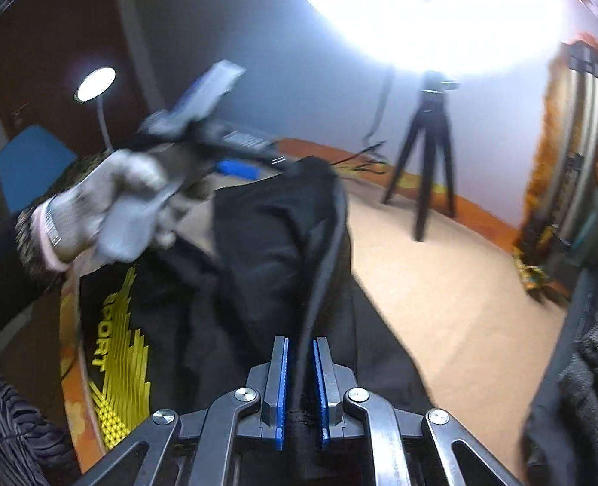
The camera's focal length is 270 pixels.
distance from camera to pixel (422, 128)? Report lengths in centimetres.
Approximately 26.4cm.

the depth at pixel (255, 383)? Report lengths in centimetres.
Approximately 8.2cm.

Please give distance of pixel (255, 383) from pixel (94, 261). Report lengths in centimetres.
Approximately 46.2cm.

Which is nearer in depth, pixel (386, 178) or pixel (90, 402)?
Pixel (90, 402).

